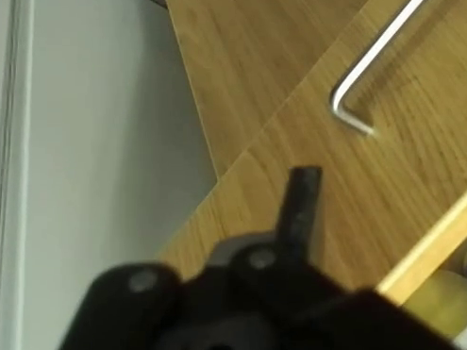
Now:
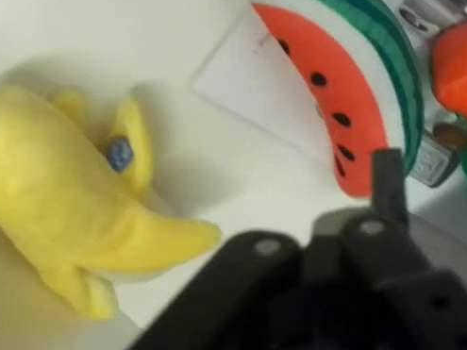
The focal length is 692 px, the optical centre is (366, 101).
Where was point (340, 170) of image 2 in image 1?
hidden
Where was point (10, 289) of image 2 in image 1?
hidden
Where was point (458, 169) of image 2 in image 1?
out of view
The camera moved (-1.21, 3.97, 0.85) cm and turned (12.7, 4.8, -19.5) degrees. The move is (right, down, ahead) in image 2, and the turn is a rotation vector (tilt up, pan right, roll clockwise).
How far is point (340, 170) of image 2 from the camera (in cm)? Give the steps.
Match in image 1: hidden, so can't triangulate
Estimated depth ≈ 34.4 cm
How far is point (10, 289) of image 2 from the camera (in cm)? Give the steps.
Match in image 1: hidden, so can't triangulate
Estimated depth ≈ 31.3 cm
